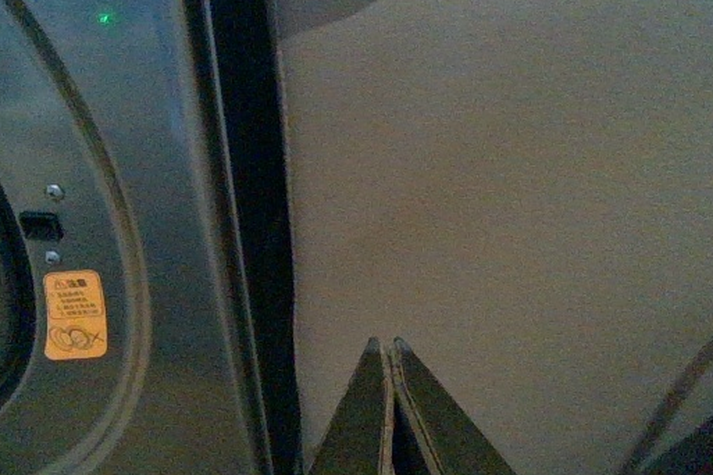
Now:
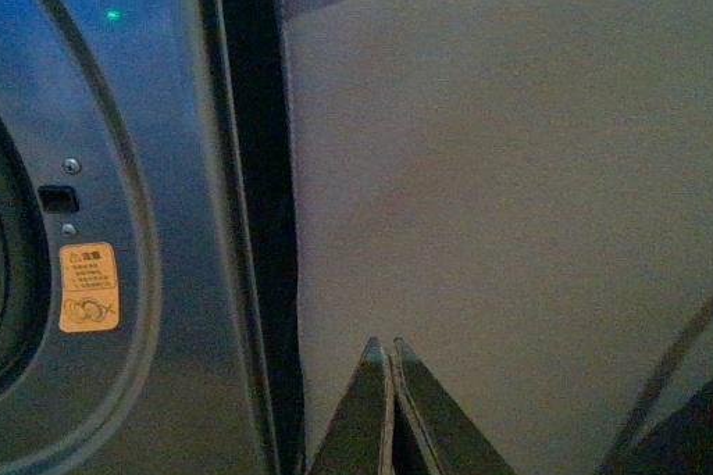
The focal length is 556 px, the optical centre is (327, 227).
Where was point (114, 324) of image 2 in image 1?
[102, 351]
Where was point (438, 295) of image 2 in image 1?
[440, 315]
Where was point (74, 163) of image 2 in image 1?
[56, 189]
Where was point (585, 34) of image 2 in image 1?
[598, 51]
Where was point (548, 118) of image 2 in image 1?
[557, 138]
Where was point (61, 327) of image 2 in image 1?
[47, 354]
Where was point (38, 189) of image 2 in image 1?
[19, 215]
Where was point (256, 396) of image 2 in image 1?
[253, 417]
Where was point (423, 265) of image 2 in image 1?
[425, 286]
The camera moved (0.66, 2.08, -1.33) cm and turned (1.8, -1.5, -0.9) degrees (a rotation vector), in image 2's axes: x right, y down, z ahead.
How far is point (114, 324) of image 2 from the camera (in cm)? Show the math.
In image 1: (102, 351)
Lens distortion: small
Corrected for the turn = (102, 351) rotated by (-1.8, 1.5, 0.9) degrees = (115, 365)
Disparity in y = 365 - 324 = 41 px
Pixels from centre = 365 - 227 = 138 px
Depth = (focal length * move down - pixels from centre * move ahead) / disparity = (556 * 2.08 - 138 * (-1.33)) / 41 = (1156.48 - (-183.54)) / 41 = 1340.02 / 41 = 32.7 cm
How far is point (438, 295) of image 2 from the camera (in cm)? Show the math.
In image 1: (440, 315)
Lens distortion: small
Corrected for the turn = (440, 315) rotated by (-1.8, 1.5, 0.9) degrees = (454, 335)
Disparity in y = 335 - 295 = 40 px
Pixels from centre = 335 - 227 = 108 px
Depth = (focal length * move down - pixels from centre * move ahead) / disparity = (556 * 2.08 - 108 * (-1.33)) / 40 = (1156.48 - (-143.64)) / 40 = 1300.12 / 40 = 32.5 cm
